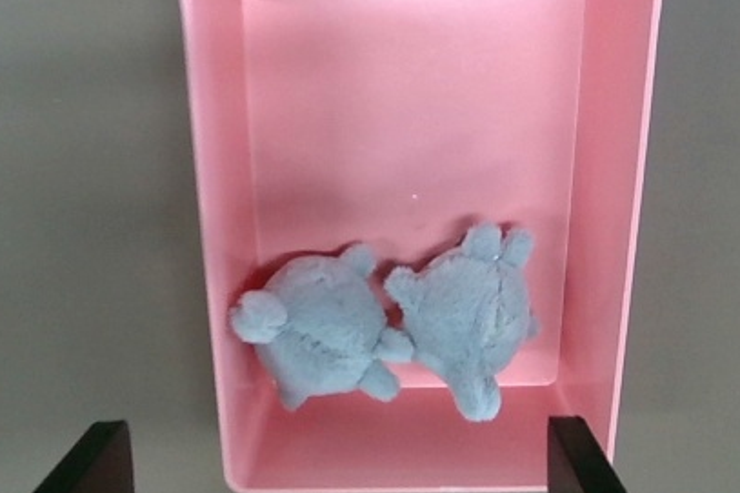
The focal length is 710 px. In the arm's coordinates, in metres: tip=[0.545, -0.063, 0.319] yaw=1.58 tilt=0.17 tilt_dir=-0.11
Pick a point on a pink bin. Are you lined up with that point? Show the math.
Pink bin: pixel (384, 102)
Going straight down, the gripper lands at: (373, 130)
Error right in the picture ≈ 0.007 m
Error up in the picture ≈ 0.019 m
Picture right, in the arm's axes = (cos(yaw), sin(yaw)) = (cos(1.58), sin(1.58)) = (-0.009, 1.000)
Picture up, in the arm's axes = (-sin(yaw), cos(yaw)) = (-1.000, -0.009)
Move = error right * picture right + error up * picture up = 0.007 * (-0.009, 1.000) + 0.019 * (-1.000, -0.009) = (-0.019, 0.007) m
New position = tip + move = (0.545, -0.063) + (-0.019, 0.007) = (0.526, -0.056) m
Length of the move = sqrt((-0.019)^2 + 0.007^2) = 0.02025 m
Lined up (within 0.02 m)? 0.02025 >= 0.02, so no
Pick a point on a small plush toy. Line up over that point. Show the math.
Small plush toy: pixel (315, 324)
Going straight down, the gripper lands at: (373, 130)
Error right in the picture ≈ -0.037 m
Error up in the picture ≈ -0.109 m
Picture right, in the arm's axes = (cos(yaw), sin(yaw)) = (cos(1.58), sin(1.58)) = (-0.009, 1.000)
Picture up, in the arm's axes = (-sin(yaw), cos(yaw)) = (-1.000, -0.009)
Move = error right * picture right + error up * picture up = -0.037 * (-0.009, 1.000) + (-0.109) * (-1.000, -0.009) = (0.109, -0.036) m
New position = tip + move = (0.545, -0.063) + (0.109, -0.036) = (0.654, -0.099) m
Length of the move = sqrt(0.109^2 + (-0.036)^2) = 0.115 m
Lined up before moving (within 0.02 m)? 0.115 >= 0.02, so no
